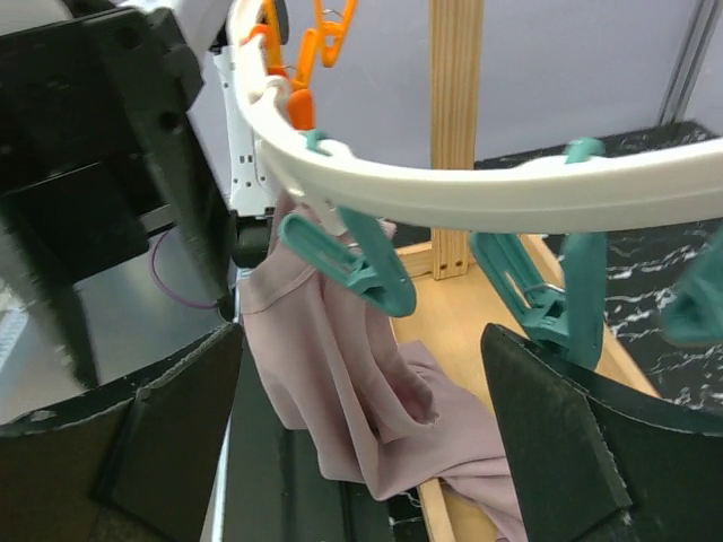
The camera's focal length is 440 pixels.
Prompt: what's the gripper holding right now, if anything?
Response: nothing between its fingers

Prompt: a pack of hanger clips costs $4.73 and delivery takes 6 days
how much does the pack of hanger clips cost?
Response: the pack of hanger clips costs $4.73.

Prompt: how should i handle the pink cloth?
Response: pinch a loose fold gently and lift it slowly so it doesn't snag.

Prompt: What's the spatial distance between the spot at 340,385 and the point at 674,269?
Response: 52.7 centimeters

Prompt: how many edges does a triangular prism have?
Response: a triangular prism has nine edges.

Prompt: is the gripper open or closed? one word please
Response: open

